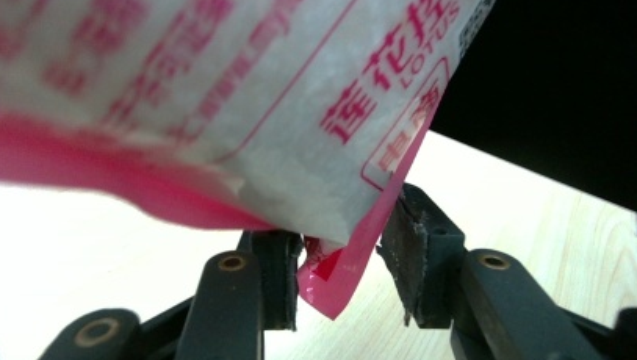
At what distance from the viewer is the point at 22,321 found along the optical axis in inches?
5.15

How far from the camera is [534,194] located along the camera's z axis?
0.262 m

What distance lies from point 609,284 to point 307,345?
17.8 centimetres

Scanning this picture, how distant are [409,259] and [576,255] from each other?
0.187 metres

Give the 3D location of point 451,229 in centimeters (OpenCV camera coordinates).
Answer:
(3.0, 1.1, 7.7)

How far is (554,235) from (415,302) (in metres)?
0.193

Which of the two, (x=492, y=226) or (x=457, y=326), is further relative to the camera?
(x=492, y=226)

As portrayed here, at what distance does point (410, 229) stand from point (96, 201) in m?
0.185

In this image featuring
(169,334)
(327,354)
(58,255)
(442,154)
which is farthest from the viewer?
(442,154)

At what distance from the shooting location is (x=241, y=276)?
2.58 inches

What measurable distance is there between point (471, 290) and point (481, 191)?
8.33 inches

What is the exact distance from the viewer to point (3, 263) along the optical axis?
151 millimetres

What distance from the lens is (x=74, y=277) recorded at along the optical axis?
0.150 metres

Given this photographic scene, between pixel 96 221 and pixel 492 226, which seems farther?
pixel 492 226

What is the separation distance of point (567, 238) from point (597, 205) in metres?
0.065

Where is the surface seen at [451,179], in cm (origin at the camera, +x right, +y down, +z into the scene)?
(10.3, -0.1, 26.5)

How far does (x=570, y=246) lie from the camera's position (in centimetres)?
21.5

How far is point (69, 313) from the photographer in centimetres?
13.6

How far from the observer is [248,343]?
50 millimetres

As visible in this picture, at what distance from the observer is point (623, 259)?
21.2 centimetres

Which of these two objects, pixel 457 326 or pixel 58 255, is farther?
pixel 58 255

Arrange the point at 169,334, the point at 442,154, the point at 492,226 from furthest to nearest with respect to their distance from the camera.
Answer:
1. the point at 442,154
2. the point at 492,226
3. the point at 169,334

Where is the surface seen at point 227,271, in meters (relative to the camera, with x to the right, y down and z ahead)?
(-0.018, 0.018, 0.067)
